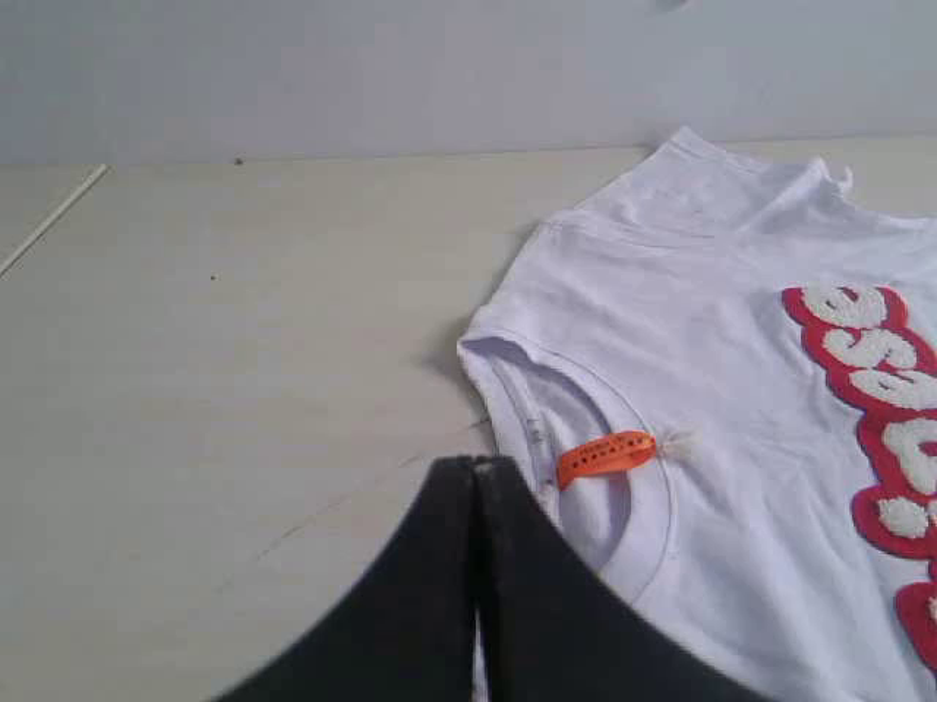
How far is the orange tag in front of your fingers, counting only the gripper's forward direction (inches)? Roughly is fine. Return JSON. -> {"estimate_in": 8}
